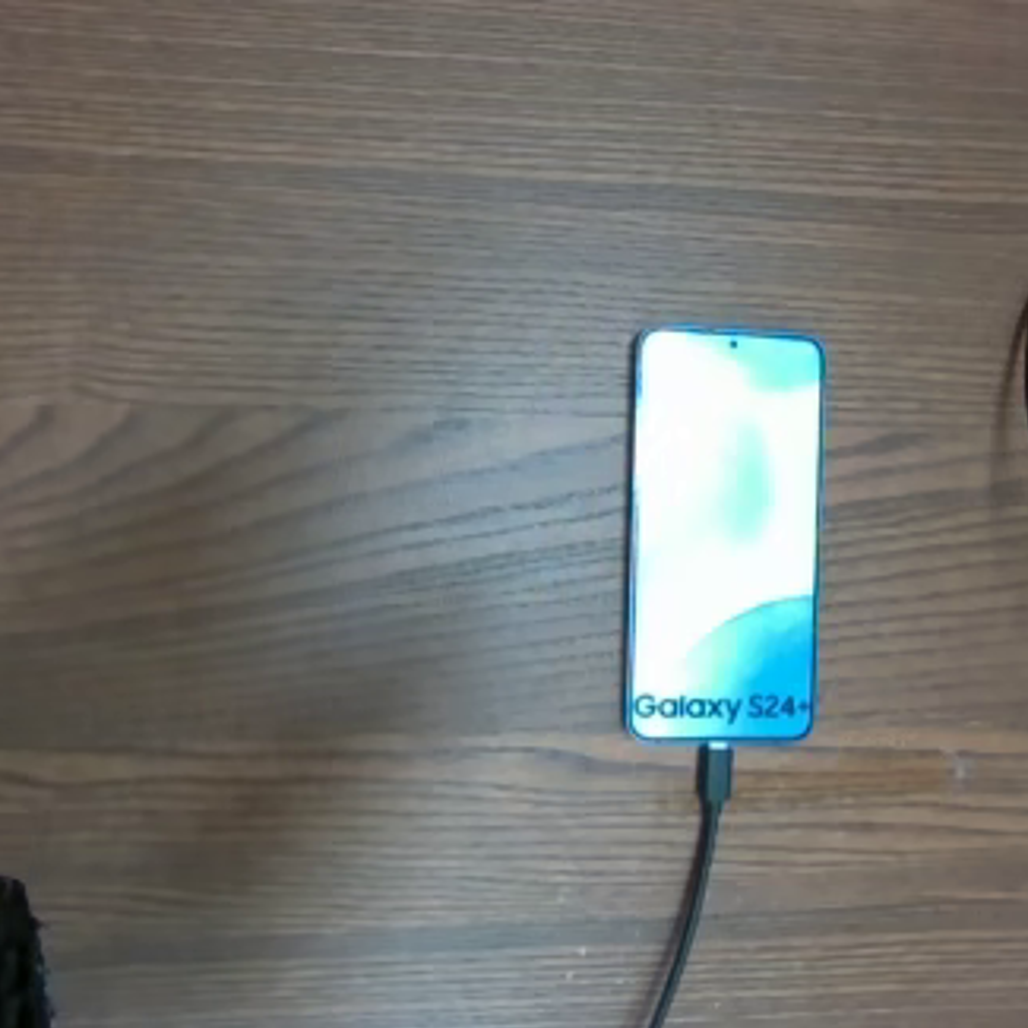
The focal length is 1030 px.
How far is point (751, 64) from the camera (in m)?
0.403
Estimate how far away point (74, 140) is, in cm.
36.1
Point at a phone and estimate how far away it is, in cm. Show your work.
Position in the image: (729, 384)
Edge pixels: (719, 737), (730, 329)
Size in pixels = √((730 − 719)² + (737 − 329)²) = 408 px
Actual size ≈ 15.7 cm
Depth = focal length × actual size ÷ size in pixels = 1030 × 15.7 ÷ 408 = 39.6 cm
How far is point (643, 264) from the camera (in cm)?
39.7
